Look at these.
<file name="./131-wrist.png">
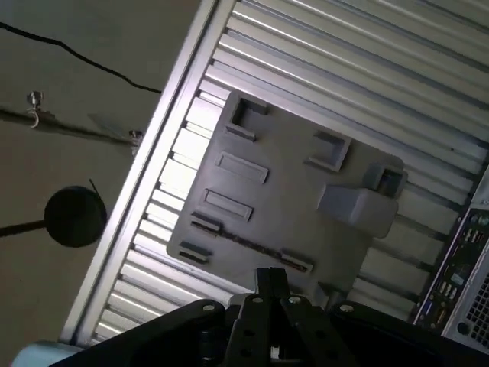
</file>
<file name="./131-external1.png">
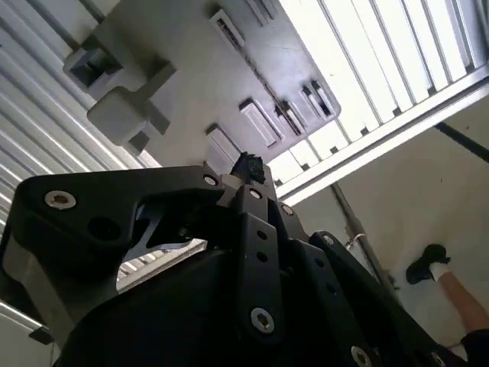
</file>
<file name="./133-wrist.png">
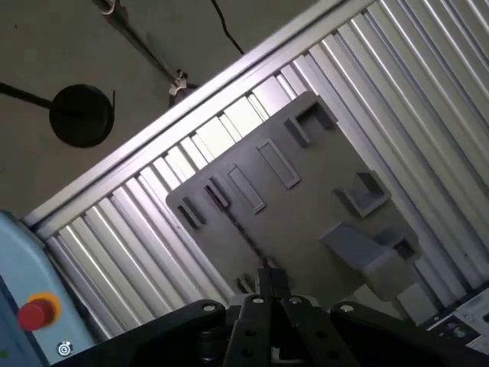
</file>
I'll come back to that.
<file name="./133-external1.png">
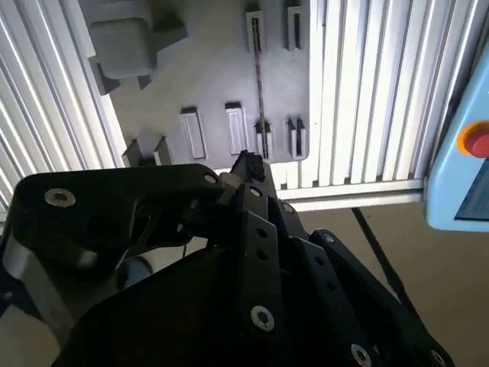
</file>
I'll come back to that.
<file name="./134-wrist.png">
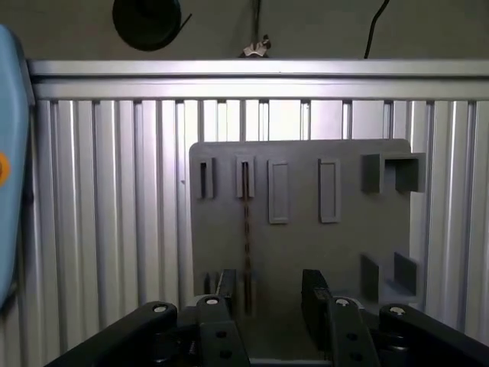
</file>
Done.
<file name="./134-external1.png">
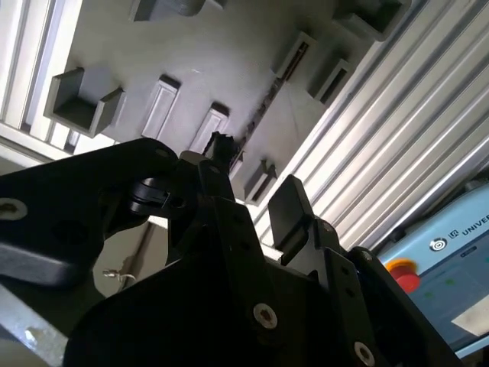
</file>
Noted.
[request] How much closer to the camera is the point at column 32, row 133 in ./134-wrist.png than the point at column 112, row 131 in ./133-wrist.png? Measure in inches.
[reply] 34.8 inches.
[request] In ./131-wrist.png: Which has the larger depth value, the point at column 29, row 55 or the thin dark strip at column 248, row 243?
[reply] The point at column 29, row 55.
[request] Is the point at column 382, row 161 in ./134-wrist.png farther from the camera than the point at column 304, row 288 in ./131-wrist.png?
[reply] No.
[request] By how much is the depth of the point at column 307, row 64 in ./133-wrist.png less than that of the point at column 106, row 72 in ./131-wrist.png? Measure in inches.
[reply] 32.6 inches.
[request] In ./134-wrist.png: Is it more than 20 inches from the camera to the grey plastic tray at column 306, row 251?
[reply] No.
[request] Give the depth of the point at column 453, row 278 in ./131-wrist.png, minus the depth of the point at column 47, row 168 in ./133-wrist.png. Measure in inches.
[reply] -34.3 inches.
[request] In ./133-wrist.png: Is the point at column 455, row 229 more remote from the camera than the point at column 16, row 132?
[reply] No.
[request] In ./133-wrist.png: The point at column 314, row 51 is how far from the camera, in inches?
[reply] 13.4 inches.
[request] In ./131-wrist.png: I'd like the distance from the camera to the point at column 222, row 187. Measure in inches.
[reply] 13.7 inches.
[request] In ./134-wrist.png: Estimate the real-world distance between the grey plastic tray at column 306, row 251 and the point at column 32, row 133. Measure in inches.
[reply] 11.2 inches.
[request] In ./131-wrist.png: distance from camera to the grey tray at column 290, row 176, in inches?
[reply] 13.6 inches.
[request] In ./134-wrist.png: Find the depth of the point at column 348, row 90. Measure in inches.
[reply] 11.2 inches.
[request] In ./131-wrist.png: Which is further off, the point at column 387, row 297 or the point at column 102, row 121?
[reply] The point at column 102, row 121.
